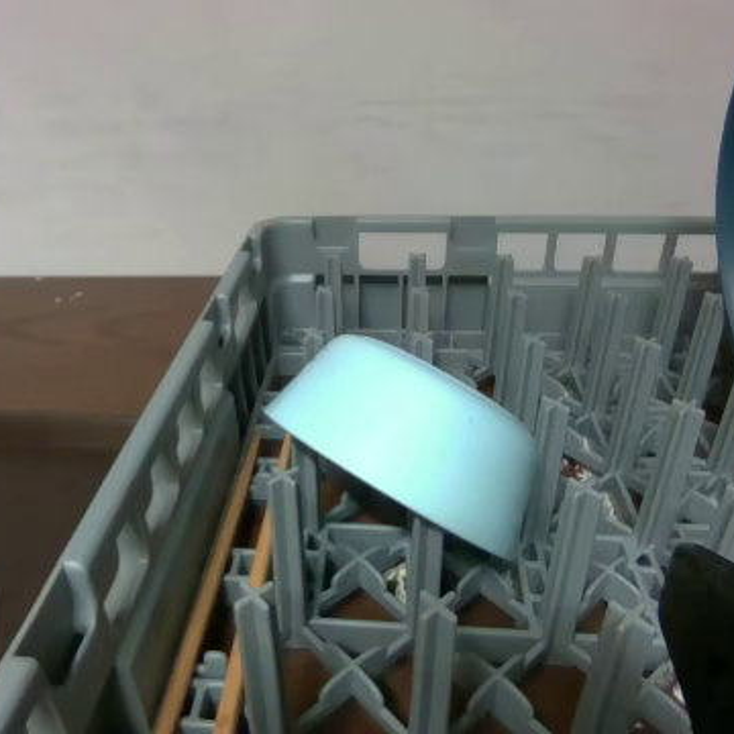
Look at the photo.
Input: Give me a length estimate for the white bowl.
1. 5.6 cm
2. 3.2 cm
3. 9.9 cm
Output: 3
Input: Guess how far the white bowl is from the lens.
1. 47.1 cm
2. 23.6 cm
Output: 2
